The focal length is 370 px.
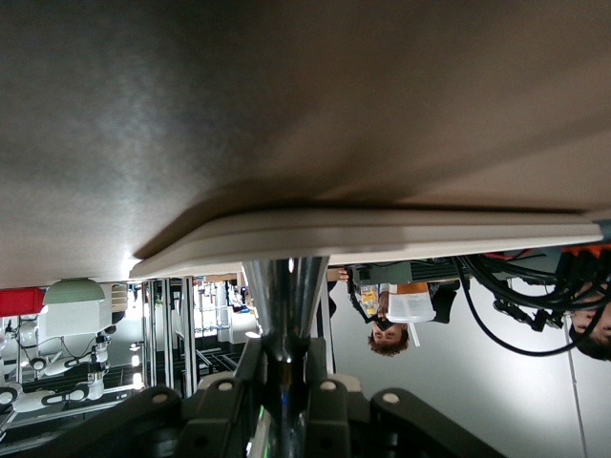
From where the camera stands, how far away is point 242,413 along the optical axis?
109mm

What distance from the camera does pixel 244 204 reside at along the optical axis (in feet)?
0.344

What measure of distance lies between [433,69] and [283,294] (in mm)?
96

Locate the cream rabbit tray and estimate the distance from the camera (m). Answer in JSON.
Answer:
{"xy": [381, 234], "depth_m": 0.108}

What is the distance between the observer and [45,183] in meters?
0.074

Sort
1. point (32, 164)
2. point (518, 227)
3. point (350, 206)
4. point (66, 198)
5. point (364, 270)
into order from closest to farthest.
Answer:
point (32, 164) → point (66, 198) → point (350, 206) → point (518, 227) → point (364, 270)

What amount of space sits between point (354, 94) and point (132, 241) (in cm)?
17.0

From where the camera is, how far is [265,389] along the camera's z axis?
0.133 m

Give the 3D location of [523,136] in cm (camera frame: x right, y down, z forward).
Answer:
(3.9, -1.7, 6.6)

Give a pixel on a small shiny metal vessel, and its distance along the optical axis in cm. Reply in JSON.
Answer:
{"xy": [284, 291], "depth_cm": 12.6}

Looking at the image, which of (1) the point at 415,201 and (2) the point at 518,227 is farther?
(2) the point at 518,227

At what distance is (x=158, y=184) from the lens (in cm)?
8.2

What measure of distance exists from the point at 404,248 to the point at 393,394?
44mm

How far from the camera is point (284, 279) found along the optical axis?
12.5cm

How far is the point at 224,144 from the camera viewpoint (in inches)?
2.40

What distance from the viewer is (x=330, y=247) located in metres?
0.097

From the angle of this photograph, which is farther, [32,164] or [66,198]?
[66,198]

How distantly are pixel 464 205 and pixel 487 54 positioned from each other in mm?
104

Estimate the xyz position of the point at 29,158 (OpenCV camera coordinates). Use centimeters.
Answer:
(-4.6, -1.2, 6.0)
